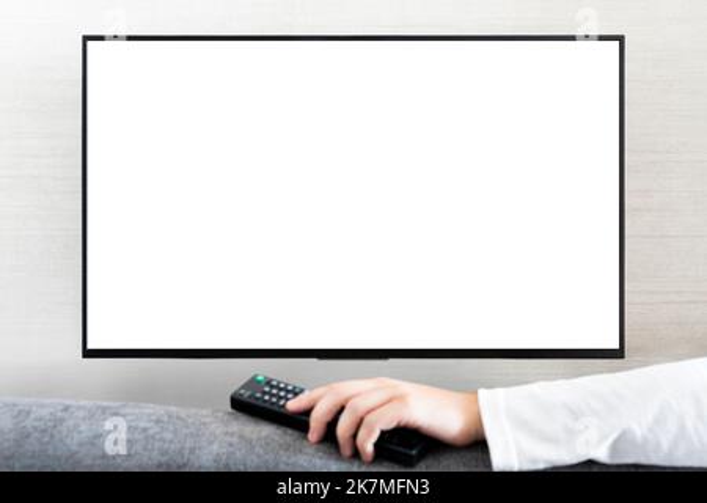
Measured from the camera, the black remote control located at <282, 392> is 32 inches away.
